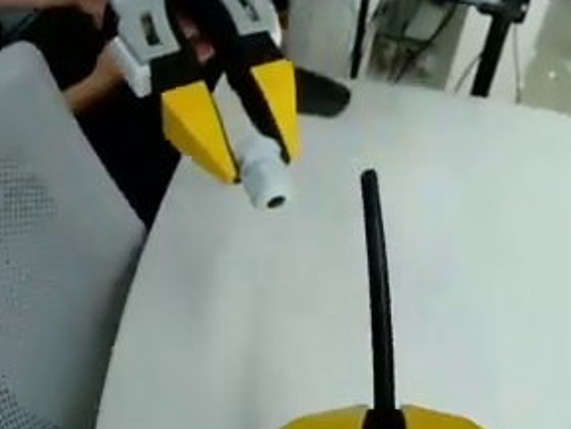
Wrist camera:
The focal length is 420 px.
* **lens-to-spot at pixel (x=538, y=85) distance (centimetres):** 266.5
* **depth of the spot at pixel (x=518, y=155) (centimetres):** 42.4
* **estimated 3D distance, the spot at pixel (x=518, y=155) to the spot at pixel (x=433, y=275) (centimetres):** 23.6
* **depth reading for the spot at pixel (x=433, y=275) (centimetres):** 29.2
